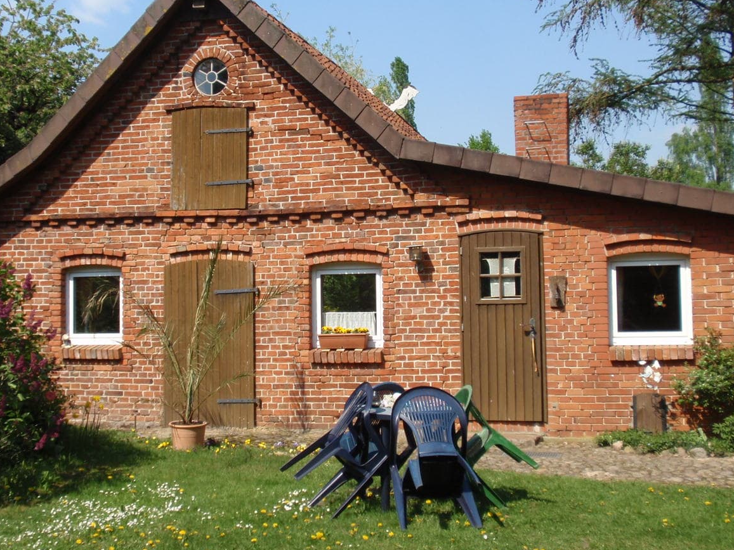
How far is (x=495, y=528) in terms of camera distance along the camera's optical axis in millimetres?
6612

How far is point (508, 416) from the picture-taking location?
35.6ft

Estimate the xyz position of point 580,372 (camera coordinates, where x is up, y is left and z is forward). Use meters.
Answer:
(-1.15, -2.54, 10.62)

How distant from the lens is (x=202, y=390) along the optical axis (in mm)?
11686

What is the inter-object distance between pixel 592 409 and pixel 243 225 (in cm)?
498

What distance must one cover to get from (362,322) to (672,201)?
4.01m

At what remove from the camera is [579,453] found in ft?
31.8

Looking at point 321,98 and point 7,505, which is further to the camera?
point 321,98

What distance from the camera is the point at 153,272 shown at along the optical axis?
11877 millimetres

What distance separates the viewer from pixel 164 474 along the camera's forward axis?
8.65m

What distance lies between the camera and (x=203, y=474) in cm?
869

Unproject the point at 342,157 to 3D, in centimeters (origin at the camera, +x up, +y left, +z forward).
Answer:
(153, 32, 1136)

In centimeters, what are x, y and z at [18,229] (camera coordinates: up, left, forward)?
(64, 497, 1227)

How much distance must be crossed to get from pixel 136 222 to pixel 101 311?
1.40 m

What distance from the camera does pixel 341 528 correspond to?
6590 mm

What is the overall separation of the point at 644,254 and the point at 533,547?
5247 millimetres

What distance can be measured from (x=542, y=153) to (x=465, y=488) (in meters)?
7.79

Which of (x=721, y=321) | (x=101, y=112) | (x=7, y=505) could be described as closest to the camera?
(x=7, y=505)

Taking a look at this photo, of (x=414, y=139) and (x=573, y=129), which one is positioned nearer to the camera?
(x=414, y=139)

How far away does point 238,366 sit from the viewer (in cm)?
1160

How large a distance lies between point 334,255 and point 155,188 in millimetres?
2689

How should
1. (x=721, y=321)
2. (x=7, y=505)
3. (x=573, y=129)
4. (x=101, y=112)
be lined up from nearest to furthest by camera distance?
(x=7, y=505) → (x=721, y=321) → (x=101, y=112) → (x=573, y=129)

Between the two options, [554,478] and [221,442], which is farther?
[221,442]
